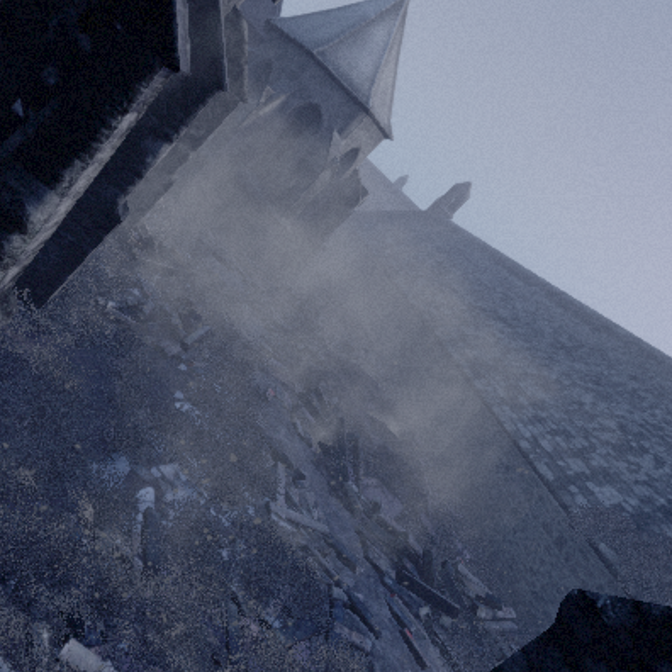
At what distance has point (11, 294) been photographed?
457 centimetres

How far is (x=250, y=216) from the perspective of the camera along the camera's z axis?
20714 mm

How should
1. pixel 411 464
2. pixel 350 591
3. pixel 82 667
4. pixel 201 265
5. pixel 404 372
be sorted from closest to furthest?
pixel 82 667
pixel 350 591
pixel 411 464
pixel 201 265
pixel 404 372

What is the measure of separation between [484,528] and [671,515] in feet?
16.1

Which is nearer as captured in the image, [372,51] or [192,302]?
[192,302]

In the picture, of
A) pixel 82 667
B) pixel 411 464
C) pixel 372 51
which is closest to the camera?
pixel 82 667

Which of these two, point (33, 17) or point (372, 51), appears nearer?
point (33, 17)

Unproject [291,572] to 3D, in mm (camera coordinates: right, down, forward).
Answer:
(-676, 3450, 8553)

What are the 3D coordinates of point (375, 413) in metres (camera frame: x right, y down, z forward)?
(1.21, 2.27, 17.09)

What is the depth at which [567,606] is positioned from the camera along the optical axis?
3.95 m

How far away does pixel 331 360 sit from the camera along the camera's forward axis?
18194 millimetres

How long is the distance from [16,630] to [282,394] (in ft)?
29.9

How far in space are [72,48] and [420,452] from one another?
16894mm

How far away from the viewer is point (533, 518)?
15.9 m

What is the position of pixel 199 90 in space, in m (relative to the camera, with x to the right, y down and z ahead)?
(-1.97, -3.55, 7.43)

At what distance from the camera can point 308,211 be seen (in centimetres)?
2249

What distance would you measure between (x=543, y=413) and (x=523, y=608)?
6.66m

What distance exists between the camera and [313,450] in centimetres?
1314

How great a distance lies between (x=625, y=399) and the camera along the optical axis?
789 inches

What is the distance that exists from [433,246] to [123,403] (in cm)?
3355

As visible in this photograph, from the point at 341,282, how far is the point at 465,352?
15.4m

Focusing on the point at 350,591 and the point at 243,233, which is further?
the point at 243,233

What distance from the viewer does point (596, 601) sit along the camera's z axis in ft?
12.7
